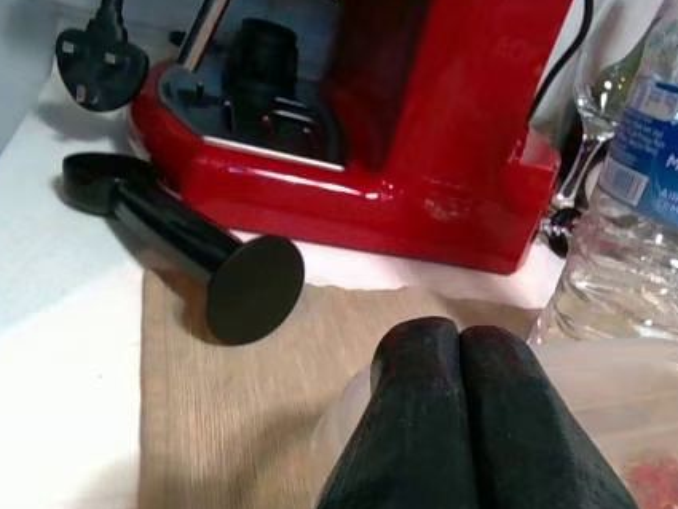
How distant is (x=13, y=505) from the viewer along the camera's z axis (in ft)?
0.594

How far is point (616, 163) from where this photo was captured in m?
0.245

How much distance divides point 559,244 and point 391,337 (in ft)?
1.286

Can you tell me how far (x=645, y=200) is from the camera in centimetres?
23.5

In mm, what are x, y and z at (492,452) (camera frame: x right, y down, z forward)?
(16, 20, 65)

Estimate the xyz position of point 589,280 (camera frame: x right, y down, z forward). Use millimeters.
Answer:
(106, 11, 267)

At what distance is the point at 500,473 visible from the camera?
62mm

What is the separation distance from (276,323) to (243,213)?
0.091 m

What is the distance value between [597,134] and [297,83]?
0.765ft

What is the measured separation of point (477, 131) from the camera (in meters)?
0.353

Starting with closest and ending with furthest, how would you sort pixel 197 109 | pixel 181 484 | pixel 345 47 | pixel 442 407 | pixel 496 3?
pixel 442 407
pixel 181 484
pixel 496 3
pixel 197 109
pixel 345 47

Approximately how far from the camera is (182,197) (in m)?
0.341

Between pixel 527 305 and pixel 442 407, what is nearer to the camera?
pixel 442 407

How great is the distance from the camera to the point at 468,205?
373 mm

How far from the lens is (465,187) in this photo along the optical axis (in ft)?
1.207

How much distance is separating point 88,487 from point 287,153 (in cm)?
21.6

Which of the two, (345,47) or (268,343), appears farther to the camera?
(345,47)

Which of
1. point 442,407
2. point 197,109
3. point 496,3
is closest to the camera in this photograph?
point 442,407

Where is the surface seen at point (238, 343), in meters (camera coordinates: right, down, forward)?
(-0.040, 0.036, 0.264)

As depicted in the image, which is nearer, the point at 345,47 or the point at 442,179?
the point at 442,179

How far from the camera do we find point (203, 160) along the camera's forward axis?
336 mm

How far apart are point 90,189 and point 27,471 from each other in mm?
162

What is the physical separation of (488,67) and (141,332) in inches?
8.47
